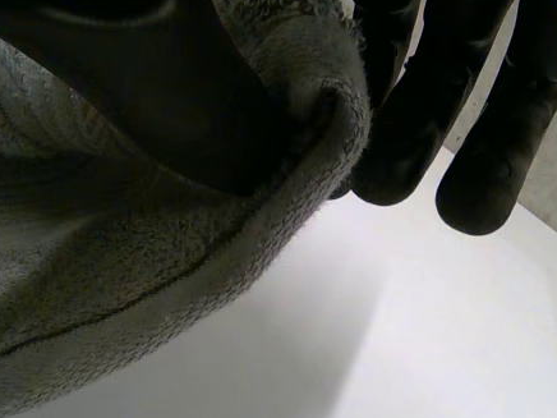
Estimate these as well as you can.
The surface at (511, 357) lies at roughly 29.6 cm from the camera.
Looking at the surface at (427, 336) and the surface at (120, 389), what sits nearer the lens is the surface at (120, 389).
The surface at (383, 321) sits 25.3 cm from the camera.
Looking through the camera, the surface at (238, 385) is about 17.8 cm away.
